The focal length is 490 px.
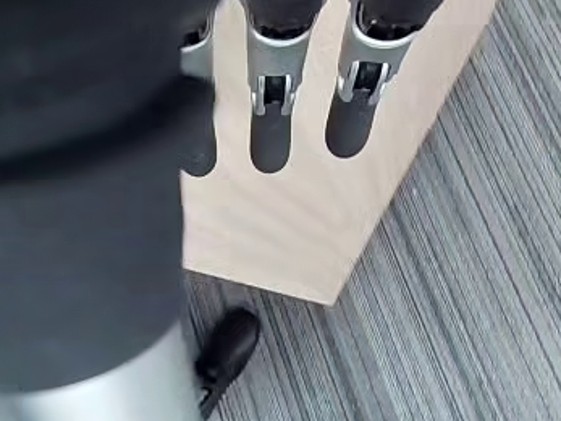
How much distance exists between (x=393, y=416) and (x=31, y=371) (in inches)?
26.62

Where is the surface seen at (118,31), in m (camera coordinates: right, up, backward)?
(-0.016, 0.017, -0.048)

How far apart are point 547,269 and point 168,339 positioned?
2.284 feet

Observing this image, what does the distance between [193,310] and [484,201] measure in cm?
45.2

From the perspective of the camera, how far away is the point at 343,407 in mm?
671

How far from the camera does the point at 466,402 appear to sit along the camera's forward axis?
0.637 metres

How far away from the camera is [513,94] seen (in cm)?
75.4

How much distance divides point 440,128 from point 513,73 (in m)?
0.120

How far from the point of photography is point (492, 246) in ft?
2.260

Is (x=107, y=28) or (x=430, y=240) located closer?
(x=107, y=28)

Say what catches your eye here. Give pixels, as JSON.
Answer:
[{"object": "door panel", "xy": [298, 229]}]

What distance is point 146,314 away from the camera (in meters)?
0.060

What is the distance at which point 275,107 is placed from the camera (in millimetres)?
158

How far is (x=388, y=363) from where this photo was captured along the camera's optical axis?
67.5cm

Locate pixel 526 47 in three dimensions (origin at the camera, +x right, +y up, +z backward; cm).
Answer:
(33.8, 22.2, -77.1)

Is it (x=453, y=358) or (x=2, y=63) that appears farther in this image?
(x=453, y=358)

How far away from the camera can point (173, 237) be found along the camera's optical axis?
0.199ft

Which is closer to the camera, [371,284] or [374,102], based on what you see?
[374,102]
